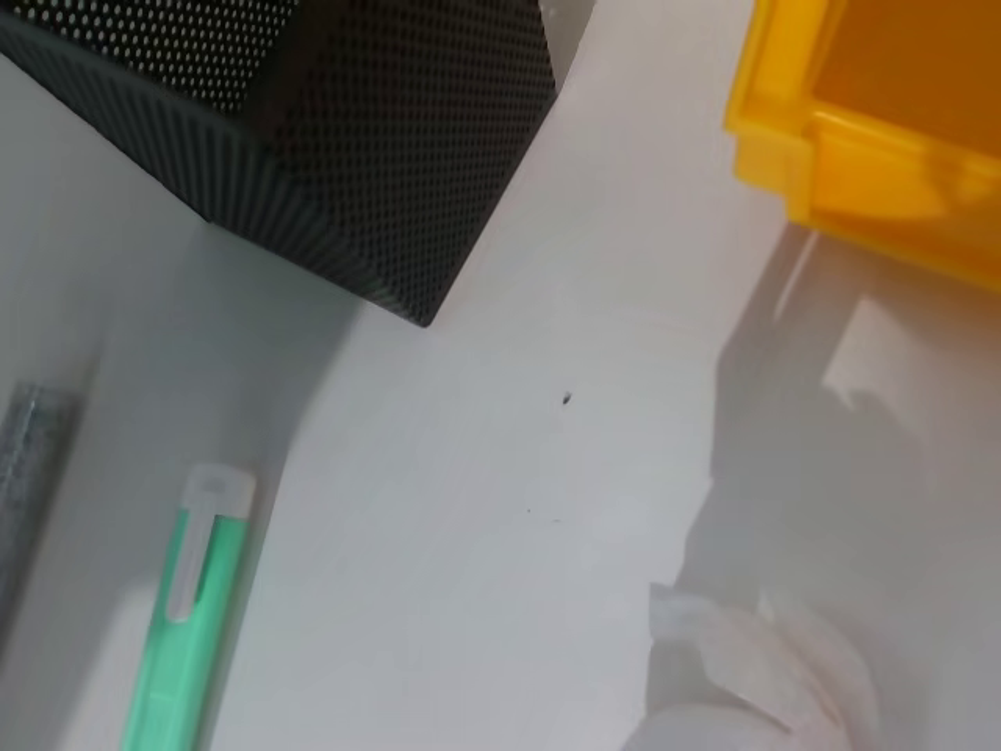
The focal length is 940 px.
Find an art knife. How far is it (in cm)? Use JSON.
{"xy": [180, 626], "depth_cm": 21.7}
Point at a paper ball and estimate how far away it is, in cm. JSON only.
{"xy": [767, 689], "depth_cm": 20.0}
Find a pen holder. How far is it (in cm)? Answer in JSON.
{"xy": [360, 125], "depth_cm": 16.2}
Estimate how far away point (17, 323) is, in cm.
25.4
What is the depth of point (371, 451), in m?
0.231
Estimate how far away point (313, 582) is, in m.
0.226
